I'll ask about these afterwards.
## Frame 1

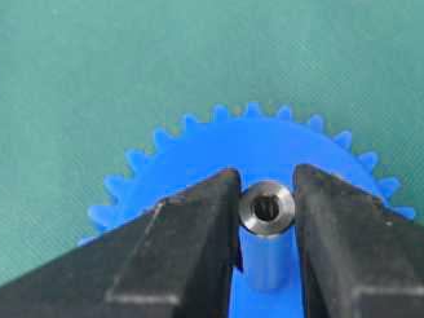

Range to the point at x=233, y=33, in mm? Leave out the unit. 240
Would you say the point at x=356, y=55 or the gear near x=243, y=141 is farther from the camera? point at x=356, y=55
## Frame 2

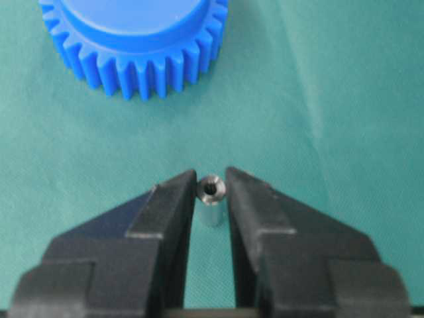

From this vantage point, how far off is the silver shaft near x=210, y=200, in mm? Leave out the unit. 158
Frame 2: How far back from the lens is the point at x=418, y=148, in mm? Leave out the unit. 193
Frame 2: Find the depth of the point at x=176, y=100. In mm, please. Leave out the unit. 198
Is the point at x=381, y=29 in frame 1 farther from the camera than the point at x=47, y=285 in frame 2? Yep.
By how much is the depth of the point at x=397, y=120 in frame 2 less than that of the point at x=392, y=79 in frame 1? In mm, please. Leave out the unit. 37
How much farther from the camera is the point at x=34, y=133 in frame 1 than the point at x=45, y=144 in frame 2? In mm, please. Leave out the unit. 48
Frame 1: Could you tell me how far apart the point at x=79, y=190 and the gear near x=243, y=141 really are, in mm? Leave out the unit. 51
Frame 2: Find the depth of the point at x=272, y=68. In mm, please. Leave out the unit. 207
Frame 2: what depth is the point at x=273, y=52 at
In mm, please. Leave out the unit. 211
